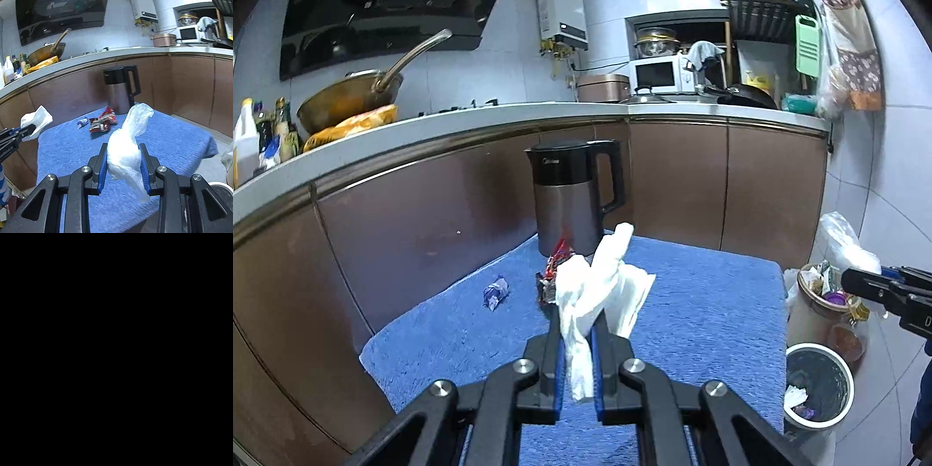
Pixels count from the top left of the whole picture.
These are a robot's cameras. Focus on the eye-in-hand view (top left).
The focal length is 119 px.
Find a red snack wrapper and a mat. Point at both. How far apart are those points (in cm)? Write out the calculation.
Red snack wrapper: at (102, 122), depth: about 49.9 cm
Mat: at (164, 137), depth: about 39.5 cm
Gap in the image plane: about 23.6 cm
Depth gap = 49.9 - 39.5 = 10.4 cm
Straight-line distance = sqrt(gap in the image plane^2 + depth gap^2) = sqrt(23.6^2 + 10.4^2) = 25.8 cm
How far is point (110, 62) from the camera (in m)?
0.690
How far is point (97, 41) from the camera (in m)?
1.079
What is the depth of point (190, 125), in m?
0.418
